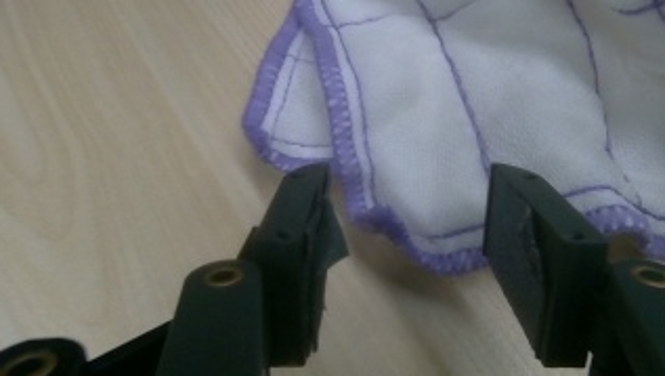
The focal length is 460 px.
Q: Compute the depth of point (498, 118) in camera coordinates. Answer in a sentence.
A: Measured from the camera, point (498, 118) is 130 millimetres away.
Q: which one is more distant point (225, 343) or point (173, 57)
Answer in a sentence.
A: Of point (225, 343) and point (173, 57), the one sitting further away is point (173, 57).
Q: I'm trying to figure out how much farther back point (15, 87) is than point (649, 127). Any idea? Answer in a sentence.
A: Relative to point (649, 127), point (15, 87) is further back by 39 millimetres.
